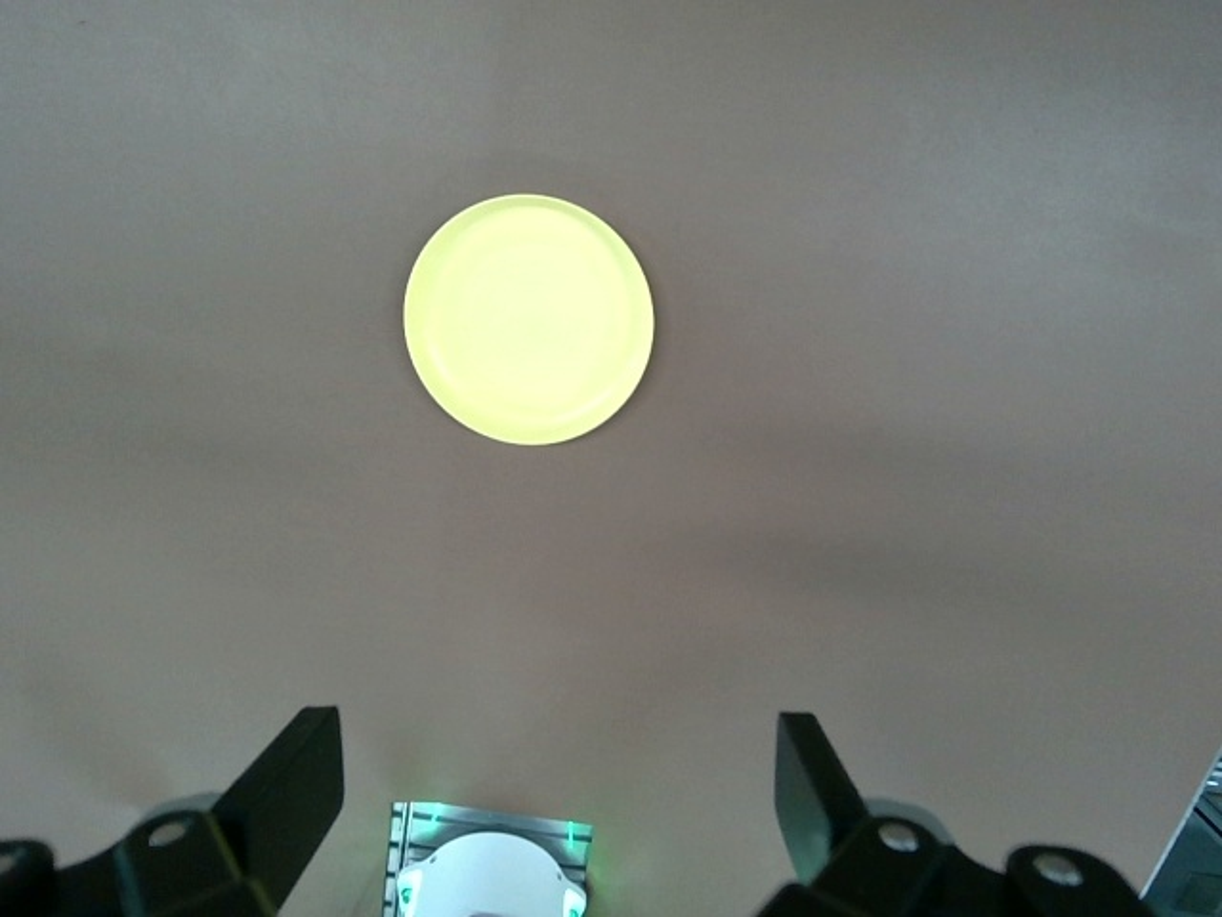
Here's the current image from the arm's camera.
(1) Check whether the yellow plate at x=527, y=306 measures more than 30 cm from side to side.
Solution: no
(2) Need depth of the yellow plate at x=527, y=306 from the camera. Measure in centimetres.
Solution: 56.1 cm
